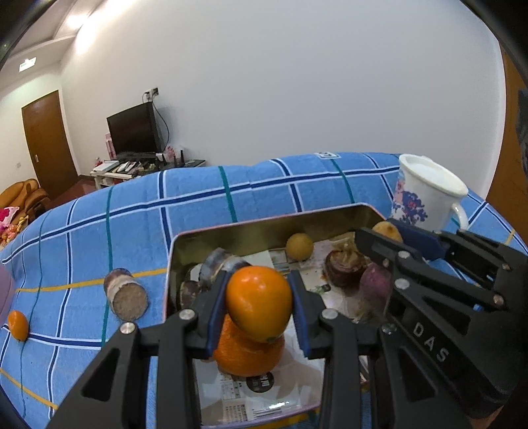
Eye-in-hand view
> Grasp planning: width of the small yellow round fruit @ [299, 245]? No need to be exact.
around 26 millimeters
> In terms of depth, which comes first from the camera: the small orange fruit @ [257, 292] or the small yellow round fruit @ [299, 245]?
the small orange fruit
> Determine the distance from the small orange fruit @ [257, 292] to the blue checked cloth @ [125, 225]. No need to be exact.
around 194 millimeters
